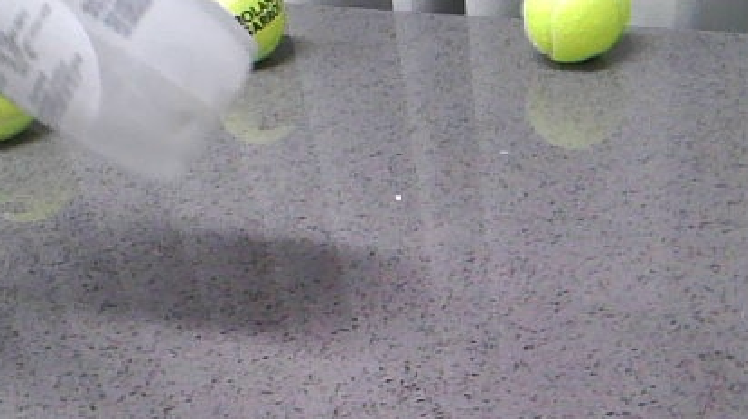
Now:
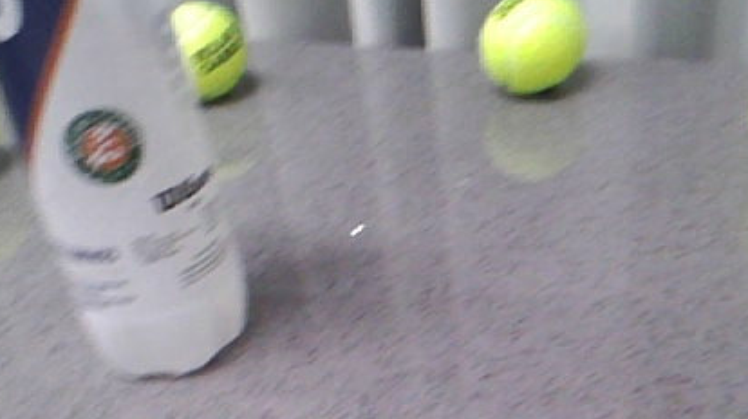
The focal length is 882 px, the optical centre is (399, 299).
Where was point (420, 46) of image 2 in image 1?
[460, 12]
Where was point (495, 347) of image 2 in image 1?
[538, 318]
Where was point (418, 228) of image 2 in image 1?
[460, 197]
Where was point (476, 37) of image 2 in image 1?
[517, 4]
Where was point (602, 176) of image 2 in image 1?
[646, 148]
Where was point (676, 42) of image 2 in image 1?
[724, 13]
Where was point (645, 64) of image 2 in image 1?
[689, 35]
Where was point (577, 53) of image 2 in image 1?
[620, 23]
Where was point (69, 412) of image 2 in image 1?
[119, 370]
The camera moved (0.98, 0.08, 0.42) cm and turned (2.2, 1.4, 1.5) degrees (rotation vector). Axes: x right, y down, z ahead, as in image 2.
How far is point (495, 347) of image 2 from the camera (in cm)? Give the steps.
Same point in image 1: (538, 318)
Lens distortion: small
With the camera's turn undone = (538, 318) rotated by (-2.2, -1.4, -1.5) degrees = (517, 348)
Disparity in x = 517 - 495 = 22 px
Pixels from centre = 517 - 399 = 118 px
Depth = (focal length × move right - pixels from centre × move ahead) / disparity = (882 × 0.98 - 118 × 0.42) / 22 = (864.36 - 49.56) / 22 = 814.8 / 22 = 37.0 cm
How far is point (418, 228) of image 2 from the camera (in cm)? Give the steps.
Same point in image 1: (460, 197)
Lens distortion: small
With the camera's turn undone = (460, 197) rotated by (-2.2, -1.4, -1.5) degrees = (436, 230)
Disparity in x = 436 - 418 = 18 px
Pixels from centre = 436 - 399 = 37 px
Depth = (focal length × move right - pixels from centre × move ahead) / disparity = (882 × 0.98 - 37 × 0.42) / 18 = (864.36 - 15.54) / 18 = 848.82 / 18 = 47.2 cm
